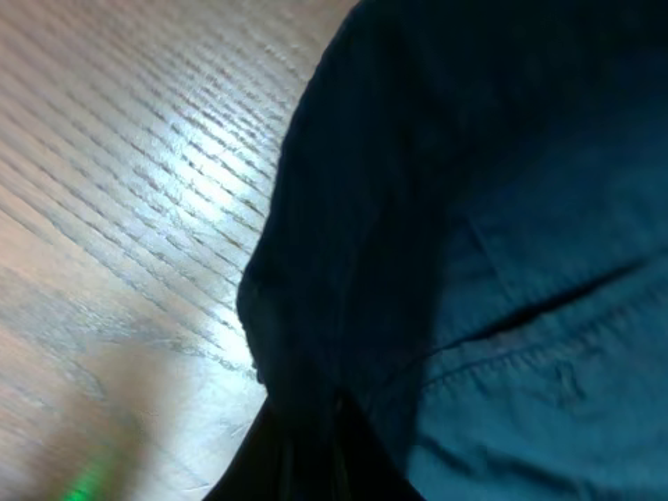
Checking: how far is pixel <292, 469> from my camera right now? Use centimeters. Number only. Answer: 7.2
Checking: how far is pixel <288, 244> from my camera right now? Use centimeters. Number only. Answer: 11.5
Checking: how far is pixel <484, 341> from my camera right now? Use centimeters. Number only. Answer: 14.6
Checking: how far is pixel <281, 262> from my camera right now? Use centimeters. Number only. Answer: 11.4
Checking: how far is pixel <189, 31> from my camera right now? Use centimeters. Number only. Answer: 11.3
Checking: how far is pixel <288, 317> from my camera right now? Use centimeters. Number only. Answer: 11.2
